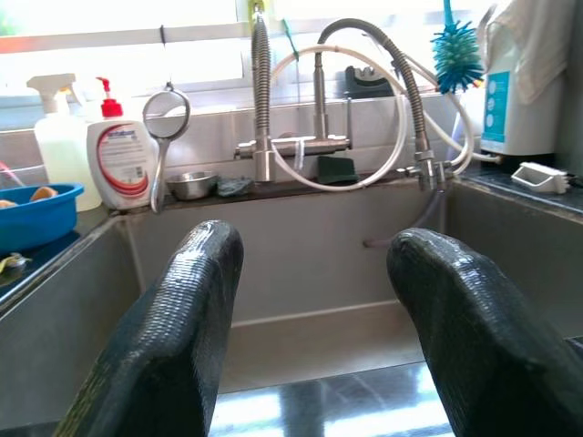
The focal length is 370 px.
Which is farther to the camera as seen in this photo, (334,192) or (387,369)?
(334,192)

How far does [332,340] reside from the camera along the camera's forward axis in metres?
0.57

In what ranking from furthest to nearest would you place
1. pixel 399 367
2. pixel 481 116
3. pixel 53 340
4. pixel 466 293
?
pixel 481 116
pixel 53 340
pixel 399 367
pixel 466 293

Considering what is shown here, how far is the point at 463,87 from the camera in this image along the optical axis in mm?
476

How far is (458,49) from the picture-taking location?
465 mm

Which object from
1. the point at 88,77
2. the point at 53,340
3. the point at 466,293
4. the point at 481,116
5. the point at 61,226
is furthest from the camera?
the point at 481,116

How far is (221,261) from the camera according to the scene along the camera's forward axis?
0.08 m

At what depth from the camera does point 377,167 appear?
64.3cm

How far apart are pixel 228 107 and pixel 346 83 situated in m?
0.21

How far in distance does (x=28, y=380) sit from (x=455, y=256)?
36.8 centimetres

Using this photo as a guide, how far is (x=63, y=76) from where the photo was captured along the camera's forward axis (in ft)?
1.75

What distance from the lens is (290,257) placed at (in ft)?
1.98

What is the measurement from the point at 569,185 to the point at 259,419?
1.606 ft

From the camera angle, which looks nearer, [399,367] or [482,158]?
[399,367]

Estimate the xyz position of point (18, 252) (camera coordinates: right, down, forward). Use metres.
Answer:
(-0.296, 0.044, 0.397)

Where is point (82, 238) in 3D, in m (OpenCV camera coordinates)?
(-0.254, 0.032, 0.444)

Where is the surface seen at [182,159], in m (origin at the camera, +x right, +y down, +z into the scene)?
(-0.179, -0.086, 0.603)

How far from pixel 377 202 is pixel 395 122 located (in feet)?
0.48

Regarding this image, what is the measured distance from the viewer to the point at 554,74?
48.3 centimetres

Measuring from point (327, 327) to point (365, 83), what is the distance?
0.42 metres

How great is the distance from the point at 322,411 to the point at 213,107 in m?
0.57

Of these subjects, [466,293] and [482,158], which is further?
[482,158]

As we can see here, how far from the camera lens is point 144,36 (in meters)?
0.58
